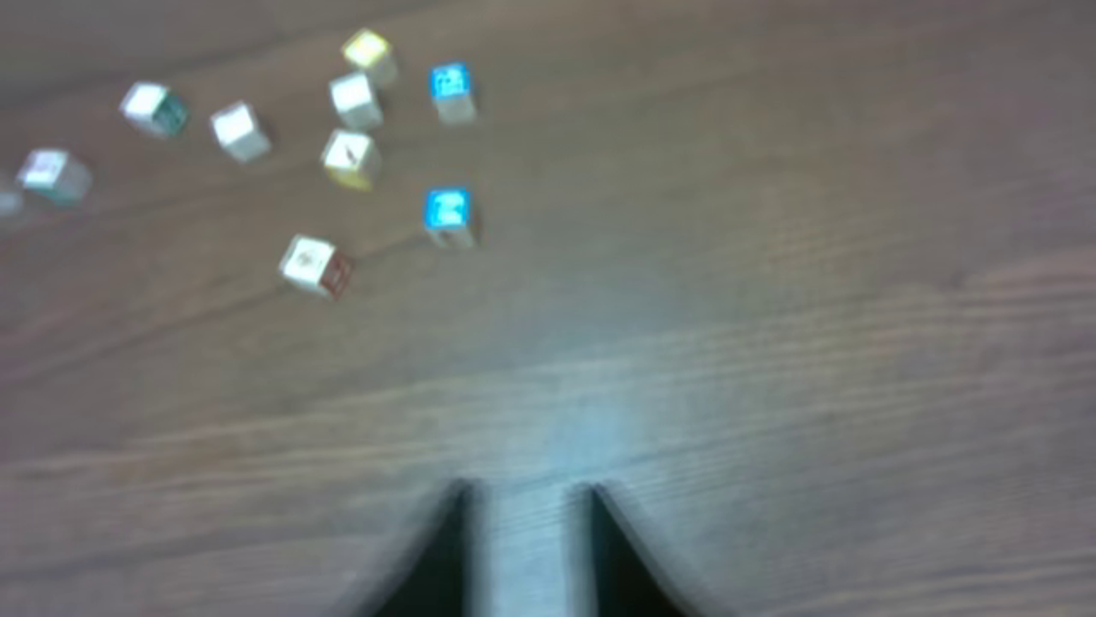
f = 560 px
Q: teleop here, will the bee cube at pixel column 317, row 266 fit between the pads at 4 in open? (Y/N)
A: Y
